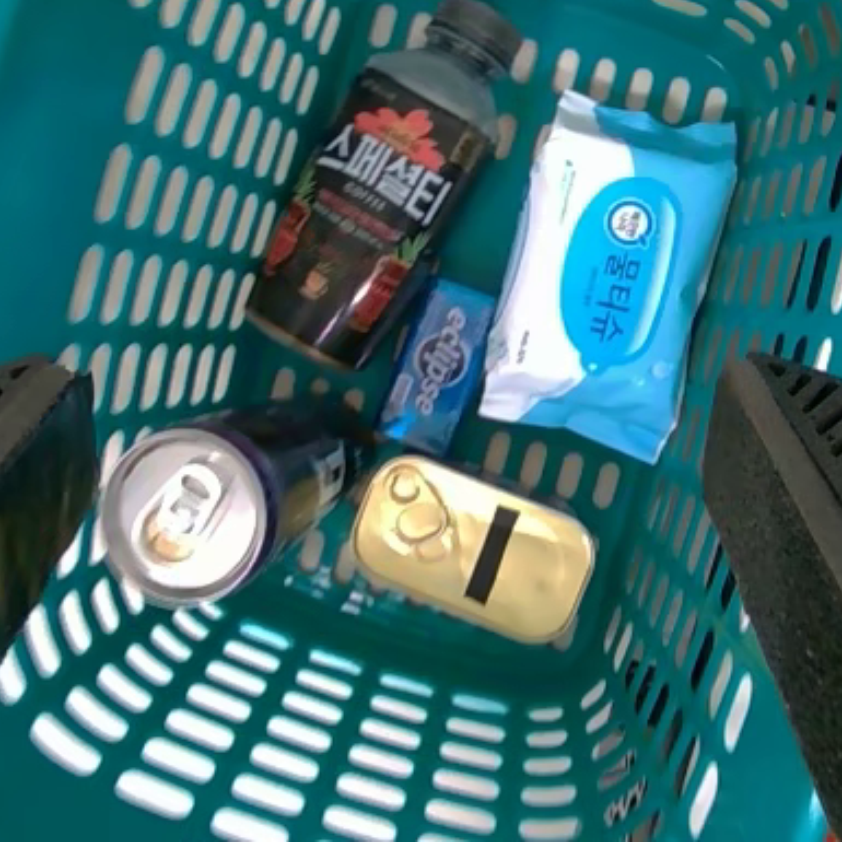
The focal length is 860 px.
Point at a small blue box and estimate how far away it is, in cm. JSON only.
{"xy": [442, 359], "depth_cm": 38.5}
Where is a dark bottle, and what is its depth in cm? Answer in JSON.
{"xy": [379, 191], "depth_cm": 34.3}
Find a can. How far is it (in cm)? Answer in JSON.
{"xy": [224, 490], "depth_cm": 26.2}
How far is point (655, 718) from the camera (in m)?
0.309
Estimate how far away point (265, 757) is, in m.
0.313
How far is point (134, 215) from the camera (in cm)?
29.1
